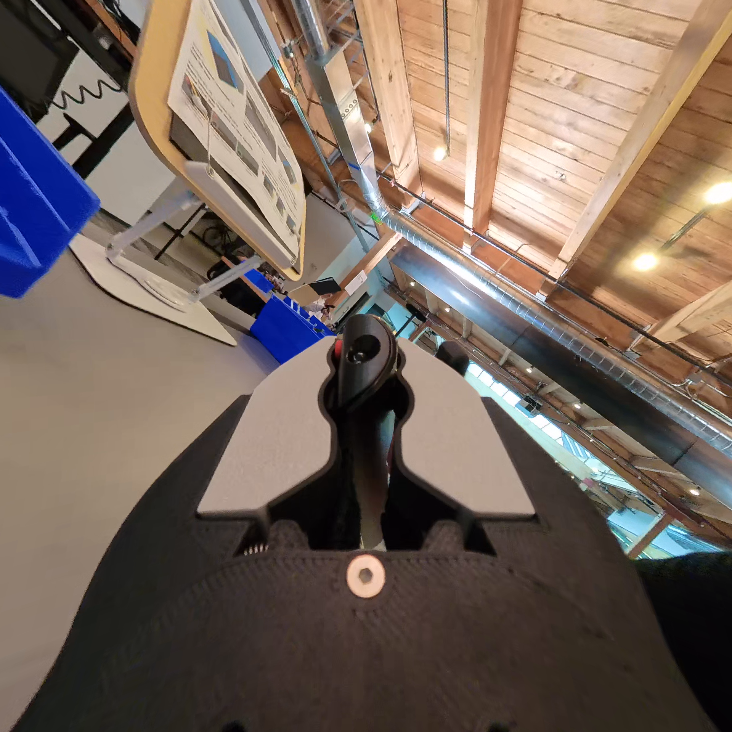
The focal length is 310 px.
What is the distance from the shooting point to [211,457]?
74 millimetres

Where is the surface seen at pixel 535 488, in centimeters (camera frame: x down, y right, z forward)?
(2.7, 3.7, 6.7)

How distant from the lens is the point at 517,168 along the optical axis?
3267 mm

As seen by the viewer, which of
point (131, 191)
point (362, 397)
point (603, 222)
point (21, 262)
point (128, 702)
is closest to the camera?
point (128, 702)

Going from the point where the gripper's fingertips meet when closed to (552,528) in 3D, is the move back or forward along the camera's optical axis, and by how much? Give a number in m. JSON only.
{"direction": "back", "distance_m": 0.084}

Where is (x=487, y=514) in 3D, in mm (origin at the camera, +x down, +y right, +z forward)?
(30, 25, 62)

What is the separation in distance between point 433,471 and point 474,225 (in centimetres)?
452.6

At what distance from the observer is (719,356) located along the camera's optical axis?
3.275 meters

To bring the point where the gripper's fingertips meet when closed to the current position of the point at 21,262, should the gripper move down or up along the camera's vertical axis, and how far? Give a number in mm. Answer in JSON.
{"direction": "up", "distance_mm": 49}

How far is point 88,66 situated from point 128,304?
14.138ft

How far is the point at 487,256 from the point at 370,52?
2756 millimetres

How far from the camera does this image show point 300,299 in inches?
121.93

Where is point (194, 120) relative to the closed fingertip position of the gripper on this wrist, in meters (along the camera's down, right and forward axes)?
(-0.278, -0.202, 0.217)

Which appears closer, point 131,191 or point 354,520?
point 354,520

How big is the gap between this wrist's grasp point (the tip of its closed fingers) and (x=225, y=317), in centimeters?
60.7

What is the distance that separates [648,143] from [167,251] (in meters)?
5.768

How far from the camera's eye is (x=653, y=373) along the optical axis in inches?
137.04

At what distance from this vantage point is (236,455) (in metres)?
0.074

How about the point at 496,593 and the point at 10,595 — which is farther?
the point at 10,595

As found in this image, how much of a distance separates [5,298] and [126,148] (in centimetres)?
480.0

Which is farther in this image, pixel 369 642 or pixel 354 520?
pixel 354 520

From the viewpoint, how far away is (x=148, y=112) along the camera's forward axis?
12.09 inches

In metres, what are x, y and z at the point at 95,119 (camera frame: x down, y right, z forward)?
(-2.525, -2.779, 3.151)

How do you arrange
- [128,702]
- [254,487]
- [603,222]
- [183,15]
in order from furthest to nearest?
1. [603,222]
2. [183,15]
3. [254,487]
4. [128,702]

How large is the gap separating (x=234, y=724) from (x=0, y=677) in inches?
4.65

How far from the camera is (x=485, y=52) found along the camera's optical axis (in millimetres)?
2209

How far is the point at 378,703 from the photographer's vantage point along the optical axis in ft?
0.123
